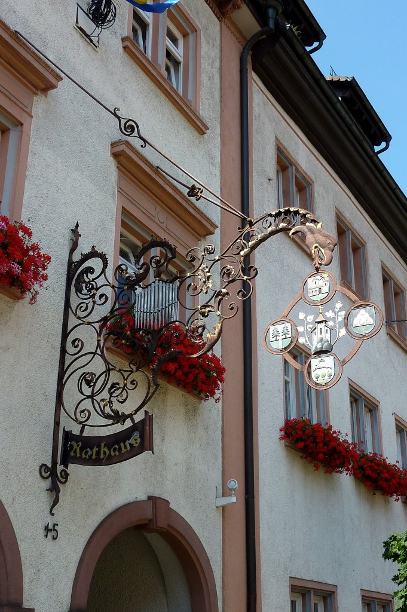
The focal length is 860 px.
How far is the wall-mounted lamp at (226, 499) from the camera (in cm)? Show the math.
Edge pixels: (228, 479), (228, 505)
Real size: about 27.3 cm
Apparent size = 505 - 479 = 26 px
Distance from the camera = focal length * real size / apparent size = 860 * 27.3 / 26 = 903.0 cm
